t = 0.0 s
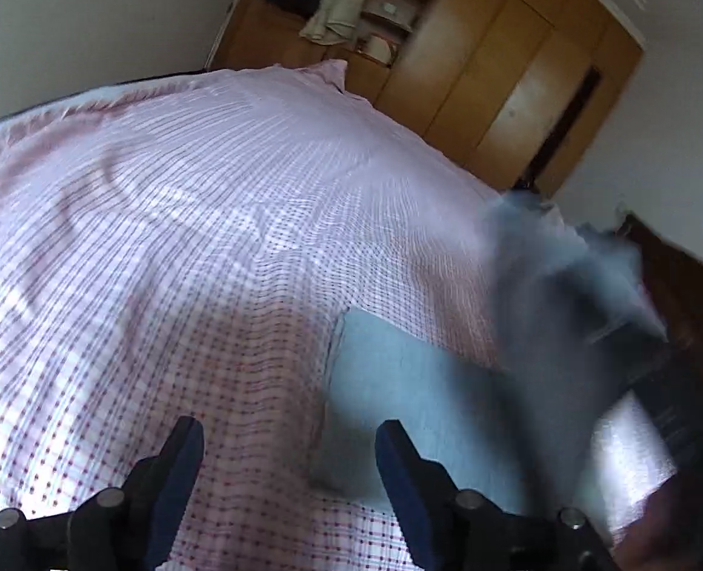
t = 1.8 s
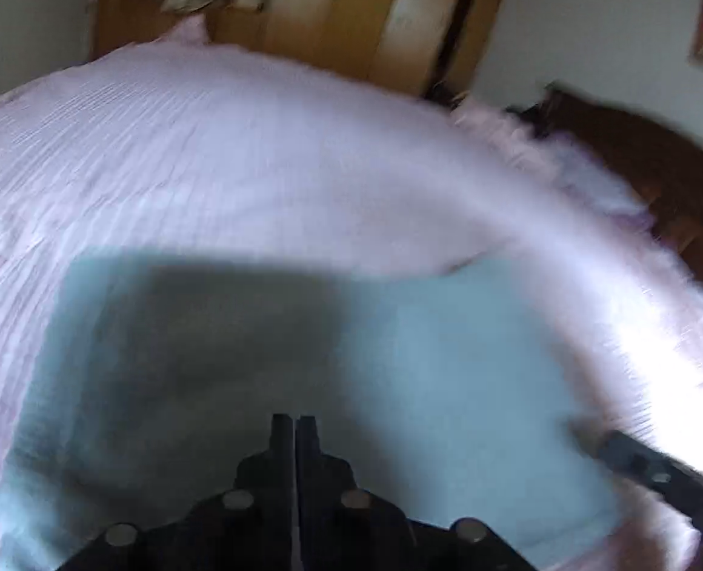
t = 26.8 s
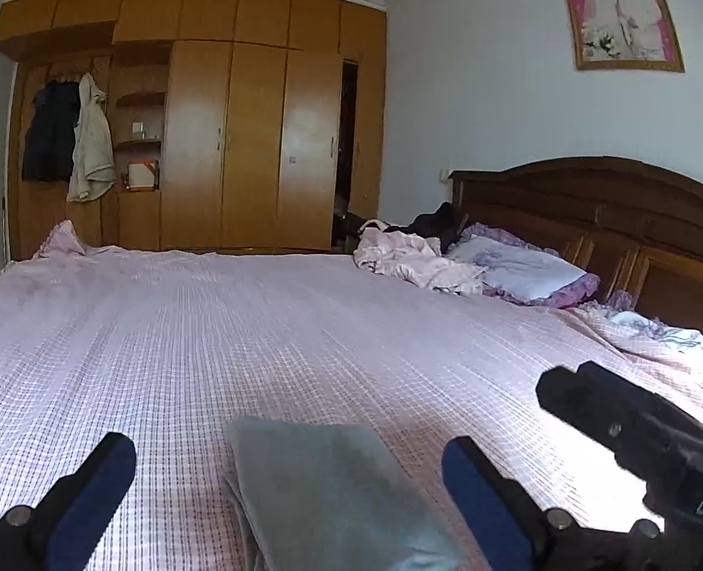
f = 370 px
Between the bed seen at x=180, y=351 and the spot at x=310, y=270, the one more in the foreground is the bed seen at x=180, y=351.
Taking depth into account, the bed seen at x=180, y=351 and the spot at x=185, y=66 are 2.40 m apart.
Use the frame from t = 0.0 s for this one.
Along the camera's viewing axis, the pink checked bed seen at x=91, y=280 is 0.17 m out.
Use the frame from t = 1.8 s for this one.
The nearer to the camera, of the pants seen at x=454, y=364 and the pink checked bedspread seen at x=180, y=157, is the pants.
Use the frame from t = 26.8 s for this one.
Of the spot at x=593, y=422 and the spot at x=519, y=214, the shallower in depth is the spot at x=593, y=422.
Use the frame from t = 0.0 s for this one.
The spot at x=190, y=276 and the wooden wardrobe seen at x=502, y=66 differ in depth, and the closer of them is the spot at x=190, y=276.
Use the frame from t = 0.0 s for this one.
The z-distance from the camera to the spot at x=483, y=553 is 0.06 m.
